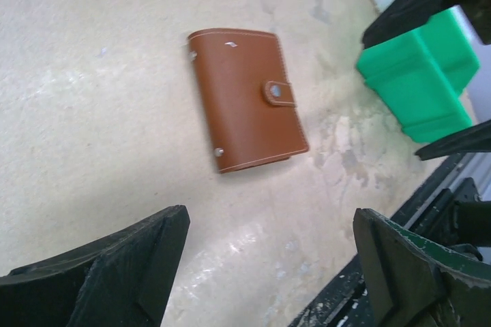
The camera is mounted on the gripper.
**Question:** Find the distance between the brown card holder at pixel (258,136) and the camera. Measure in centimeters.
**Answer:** Close to 22.0 cm.

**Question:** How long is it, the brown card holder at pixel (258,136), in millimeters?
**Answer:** It's about 105 mm long.

